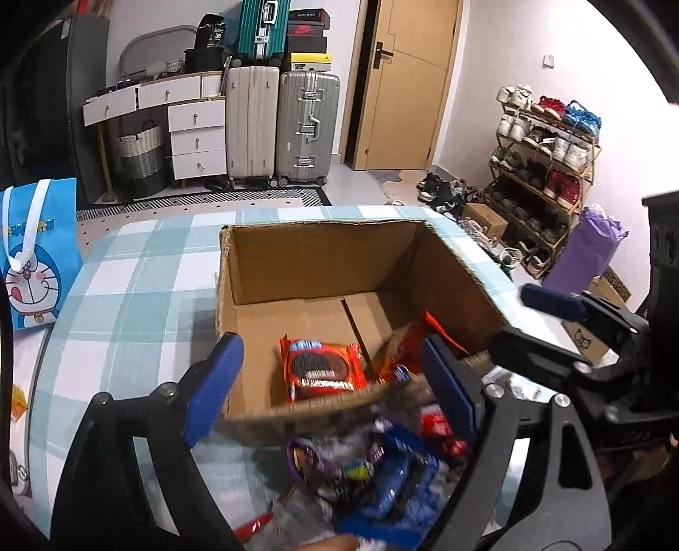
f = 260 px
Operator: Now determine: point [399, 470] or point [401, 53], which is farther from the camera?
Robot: Point [401, 53].
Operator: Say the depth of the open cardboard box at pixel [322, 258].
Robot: 0.31 m.
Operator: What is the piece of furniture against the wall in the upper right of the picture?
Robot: A shoe rack full of shoes
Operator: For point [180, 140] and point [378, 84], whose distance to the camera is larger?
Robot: Point [378, 84].
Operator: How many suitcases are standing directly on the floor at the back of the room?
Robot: There are two suitcases standing on the floor.
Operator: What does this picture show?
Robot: A gripper reaches toward a cardboard box holding red snack packets on a checked cloth, with more wrapped snacks in front and furniture, luggage and shoes in the room behind.
